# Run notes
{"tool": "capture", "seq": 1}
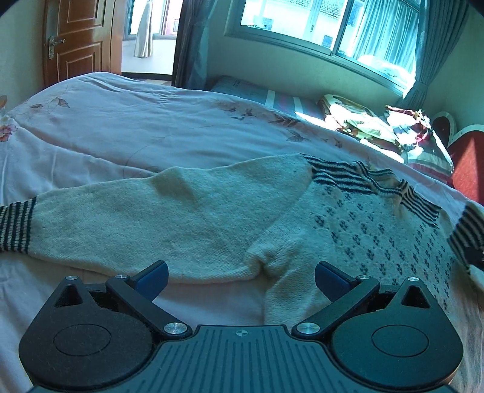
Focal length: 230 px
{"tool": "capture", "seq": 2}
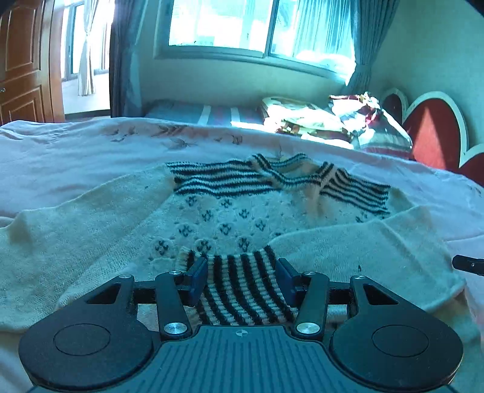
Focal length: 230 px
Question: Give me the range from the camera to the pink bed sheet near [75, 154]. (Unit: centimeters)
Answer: 28.8 cm

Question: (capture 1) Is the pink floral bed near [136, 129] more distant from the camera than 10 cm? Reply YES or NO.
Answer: YES

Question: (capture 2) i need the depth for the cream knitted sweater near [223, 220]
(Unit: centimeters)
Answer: 21.7 cm

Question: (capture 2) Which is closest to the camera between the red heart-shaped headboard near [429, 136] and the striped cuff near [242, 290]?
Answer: The striped cuff

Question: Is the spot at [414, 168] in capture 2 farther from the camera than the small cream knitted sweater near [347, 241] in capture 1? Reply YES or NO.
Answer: YES

